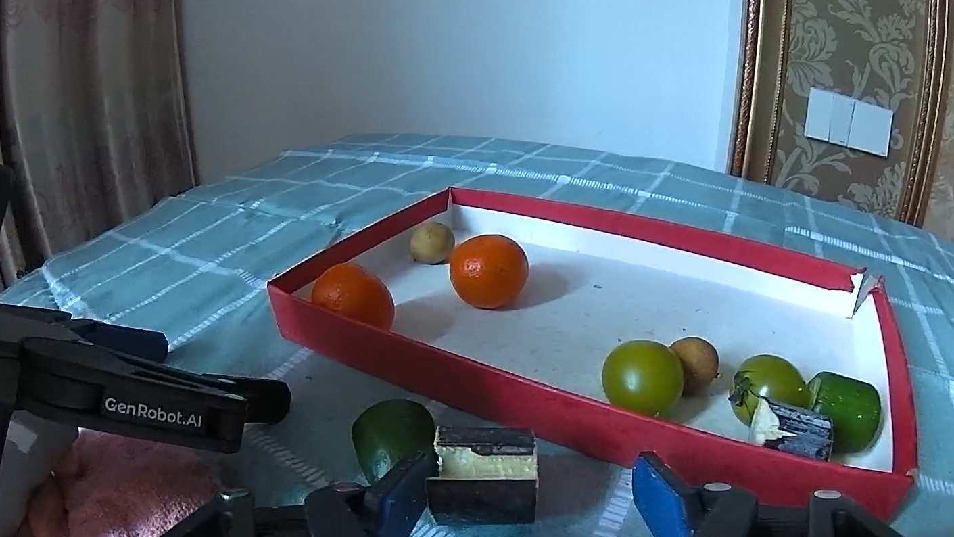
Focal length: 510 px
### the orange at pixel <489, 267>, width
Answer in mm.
I'd put it at 44mm.

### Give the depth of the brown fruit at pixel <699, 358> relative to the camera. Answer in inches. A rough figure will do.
The depth is 9in.

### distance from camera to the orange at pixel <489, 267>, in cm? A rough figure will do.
27cm, roughly.

